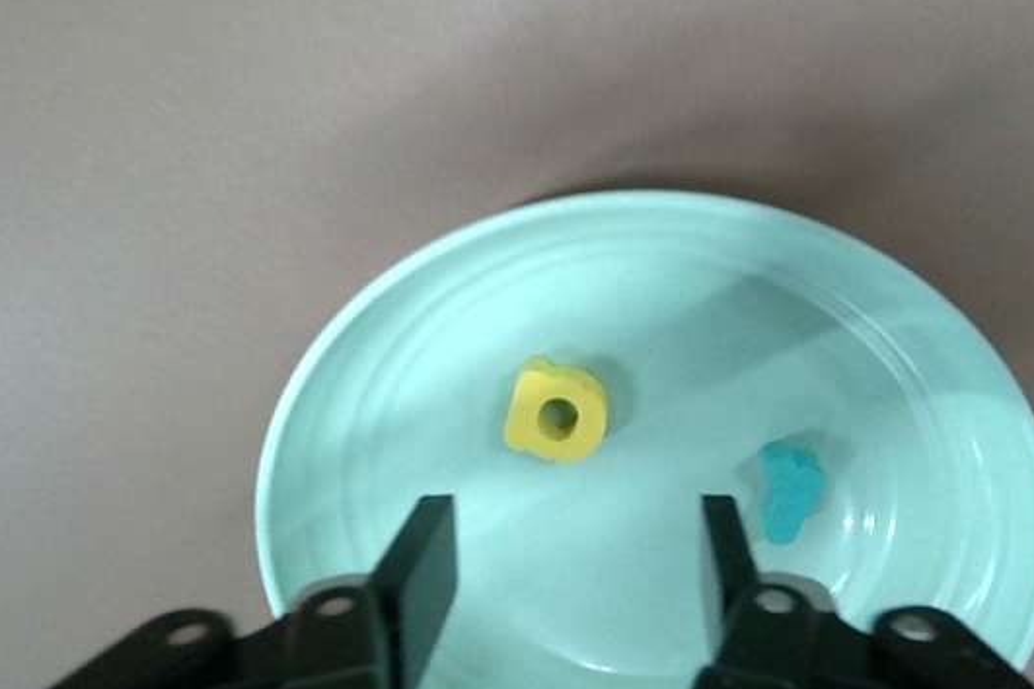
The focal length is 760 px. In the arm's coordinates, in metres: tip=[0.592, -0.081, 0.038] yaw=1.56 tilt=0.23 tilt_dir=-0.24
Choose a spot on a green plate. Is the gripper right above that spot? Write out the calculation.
Green plate: pixel (347, 396)
Spot straight below the gripper: (588, 456)
Error right in the picture: about -0.058 m
Error up in the picture: about 0.019 m
Picture right, in the arm's axes = (cos(yaw), sin(yaw)) = (cos(1.56), sin(1.56)) = (0.011, 1.000)
Picture up, in the arm's axes = (-sin(yaw), cos(yaw)) = (-1.000, 0.011)
Move = error right * picture right + error up * picture up = -0.058 * (0.011, 1.000) + 0.019 * (-1.000, 0.011) = (-0.020, -0.058) m
Target = tip + move = (0.592, -0.081) + (-0.020, -0.058) = (0.572, -0.139) m
Distance to move = sqrt((-0.020)^2 + (-0.058)^2) = 0.061 m
Lined up (within 0.02 m)? 0.061 >= 0.02, so no
